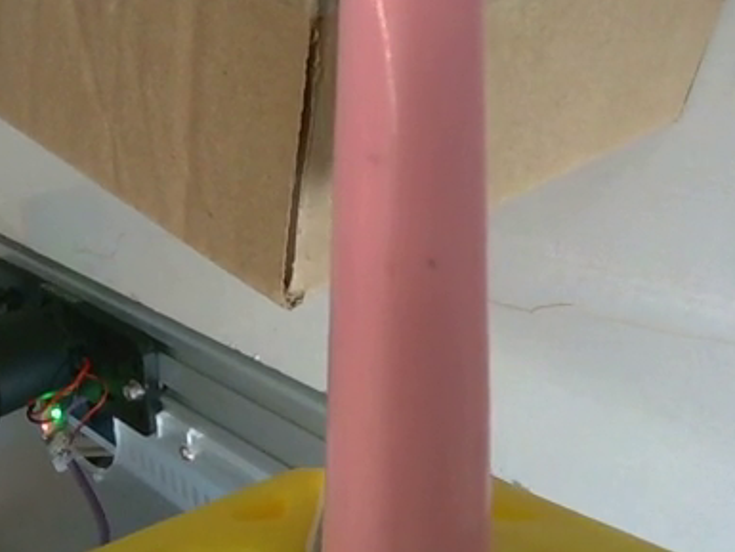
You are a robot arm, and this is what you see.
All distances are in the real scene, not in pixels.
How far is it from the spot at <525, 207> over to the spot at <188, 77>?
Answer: 17.8cm.
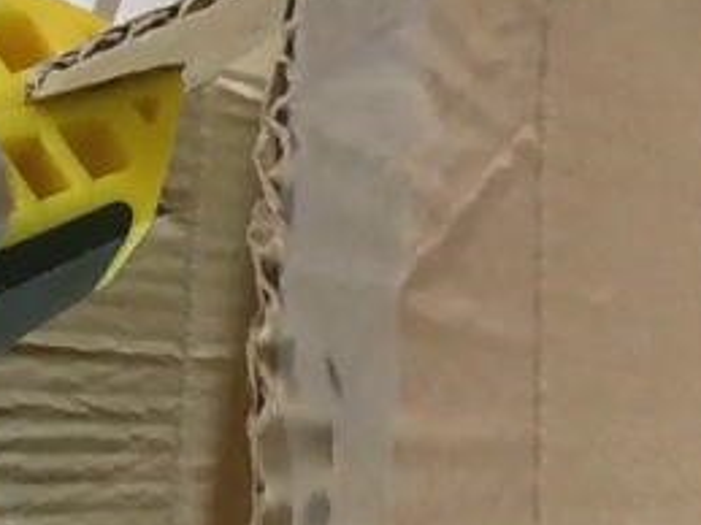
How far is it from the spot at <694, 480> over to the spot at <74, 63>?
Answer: 11.6cm.
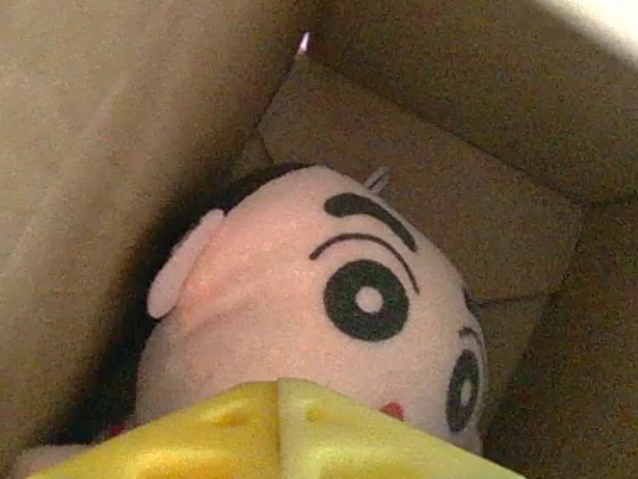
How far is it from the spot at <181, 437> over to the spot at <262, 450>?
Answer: 1.0cm.
